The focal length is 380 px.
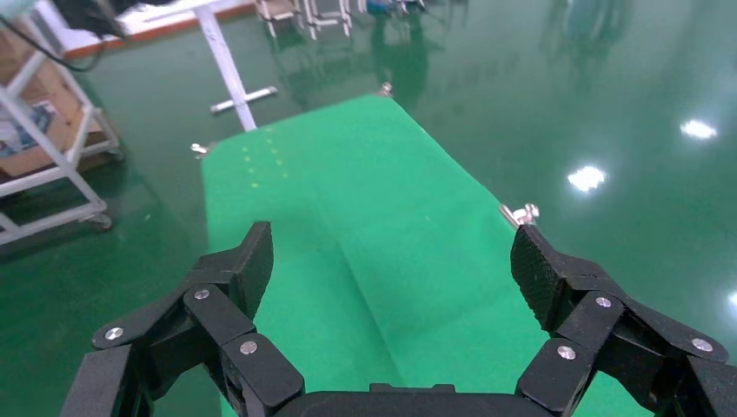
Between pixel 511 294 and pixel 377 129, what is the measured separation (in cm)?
58.2

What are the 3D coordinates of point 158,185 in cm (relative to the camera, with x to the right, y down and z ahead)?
(-111.6, -14.3, 198.1)

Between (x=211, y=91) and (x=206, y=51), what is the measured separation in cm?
86.8

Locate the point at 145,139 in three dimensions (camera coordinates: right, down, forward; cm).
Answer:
(-142.2, -46.3, 237.4)

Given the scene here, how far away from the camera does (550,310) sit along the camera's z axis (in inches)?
4.66

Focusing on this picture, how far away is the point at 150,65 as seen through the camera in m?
3.33

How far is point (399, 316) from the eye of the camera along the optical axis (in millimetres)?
625

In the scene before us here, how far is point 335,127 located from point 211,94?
1981 millimetres

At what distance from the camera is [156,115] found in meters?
2.58

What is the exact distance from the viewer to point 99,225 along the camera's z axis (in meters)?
1.77

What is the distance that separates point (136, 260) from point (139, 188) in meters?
0.54

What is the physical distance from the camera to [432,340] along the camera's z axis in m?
0.58

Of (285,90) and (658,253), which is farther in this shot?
(285,90)

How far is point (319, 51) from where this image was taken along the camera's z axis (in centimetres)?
314.9

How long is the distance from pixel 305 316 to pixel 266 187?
40.0 centimetres

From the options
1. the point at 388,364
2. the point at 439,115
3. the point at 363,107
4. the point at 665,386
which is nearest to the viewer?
the point at 665,386

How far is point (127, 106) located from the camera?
9.171ft

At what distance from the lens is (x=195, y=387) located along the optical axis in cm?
117.8

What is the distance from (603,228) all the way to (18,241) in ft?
8.72

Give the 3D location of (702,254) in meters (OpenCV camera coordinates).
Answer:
(1.094, 0.139, 1.237)

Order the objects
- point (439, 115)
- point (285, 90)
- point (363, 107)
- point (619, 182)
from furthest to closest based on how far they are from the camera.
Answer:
point (285, 90), point (439, 115), point (619, 182), point (363, 107)

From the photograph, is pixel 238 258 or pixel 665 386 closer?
pixel 665 386

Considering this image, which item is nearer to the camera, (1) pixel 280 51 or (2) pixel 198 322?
(2) pixel 198 322
